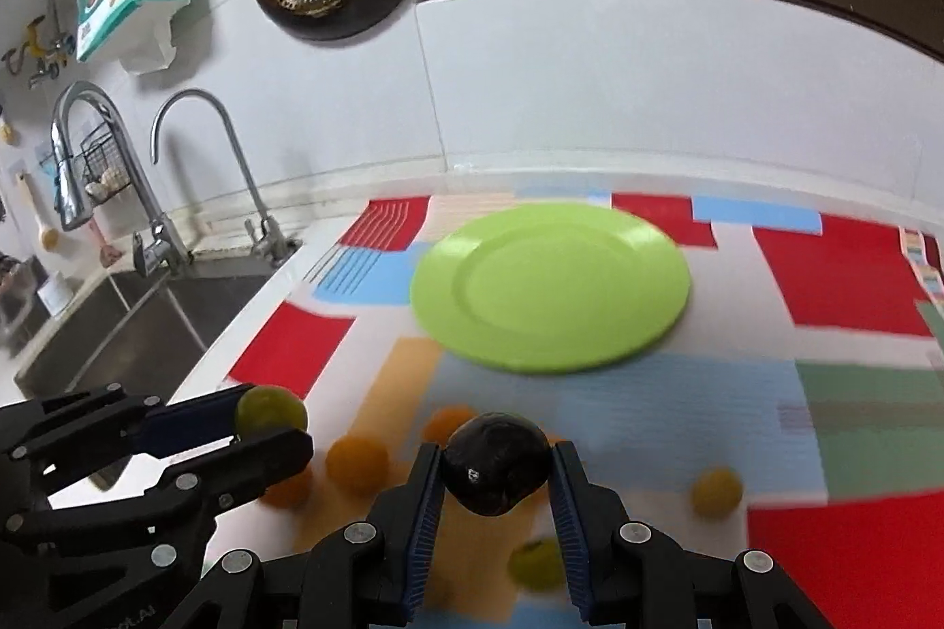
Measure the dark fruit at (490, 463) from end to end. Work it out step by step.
Real size ≈ 2.9 cm
Edge pixels: (451, 493), (539, 428)
Size in the image = √((539 − 451)² + (493 − 428)²) = 109 px
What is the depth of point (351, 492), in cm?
21.8
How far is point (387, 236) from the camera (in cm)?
43.6
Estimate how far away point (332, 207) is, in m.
0.514
